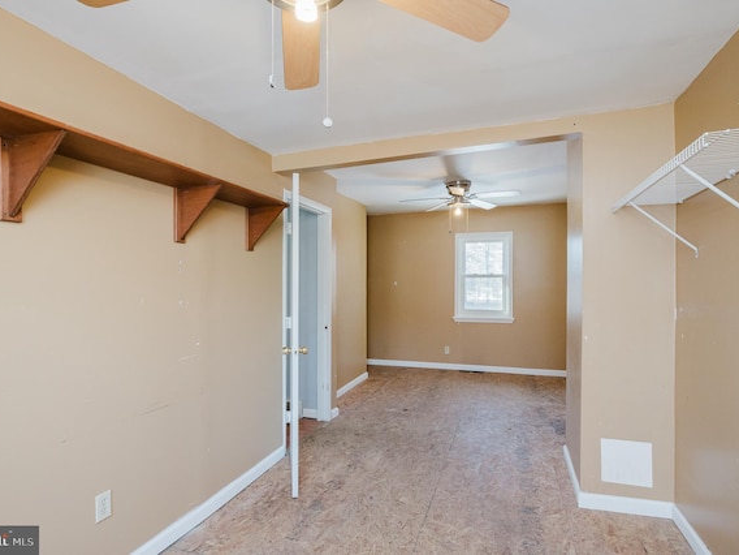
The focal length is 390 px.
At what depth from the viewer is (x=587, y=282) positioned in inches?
90.7

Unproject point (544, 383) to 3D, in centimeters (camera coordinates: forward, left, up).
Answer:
(510, -227, -138)

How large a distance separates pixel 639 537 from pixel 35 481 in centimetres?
278

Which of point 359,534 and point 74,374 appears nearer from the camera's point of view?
point 74,374

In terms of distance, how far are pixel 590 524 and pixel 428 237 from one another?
4334 millimetres

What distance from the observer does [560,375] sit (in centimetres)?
543

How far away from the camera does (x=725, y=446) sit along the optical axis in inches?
65.8

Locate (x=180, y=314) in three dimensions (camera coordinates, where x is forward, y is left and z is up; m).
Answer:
(2.14, 1.04, -0.20)

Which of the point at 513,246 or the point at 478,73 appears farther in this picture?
the point at 513,246

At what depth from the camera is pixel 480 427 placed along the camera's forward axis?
3.61 meters

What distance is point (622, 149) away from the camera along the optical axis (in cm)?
224

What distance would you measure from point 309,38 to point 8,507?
1.93 m

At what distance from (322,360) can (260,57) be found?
2788 millimetres

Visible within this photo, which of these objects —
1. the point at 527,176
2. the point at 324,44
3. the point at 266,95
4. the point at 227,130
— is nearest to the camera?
the point at 324,44

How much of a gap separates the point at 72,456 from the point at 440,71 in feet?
7.54

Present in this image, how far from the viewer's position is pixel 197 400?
2251 millimetres

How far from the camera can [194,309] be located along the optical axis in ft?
7.33

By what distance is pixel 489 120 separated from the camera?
7.75 ft

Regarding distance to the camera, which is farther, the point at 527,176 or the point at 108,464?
the point at 527,176

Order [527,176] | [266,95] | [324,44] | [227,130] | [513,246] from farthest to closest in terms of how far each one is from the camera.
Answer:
1. [513,246]
2. [527,176]
3. [227,130]
4. [266,95]
5. [324,44]

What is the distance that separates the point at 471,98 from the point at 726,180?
1174 mm

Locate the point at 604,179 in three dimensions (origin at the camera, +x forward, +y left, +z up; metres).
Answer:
(2.28, -1.36, 0.57)

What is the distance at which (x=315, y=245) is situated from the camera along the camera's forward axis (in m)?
3.92
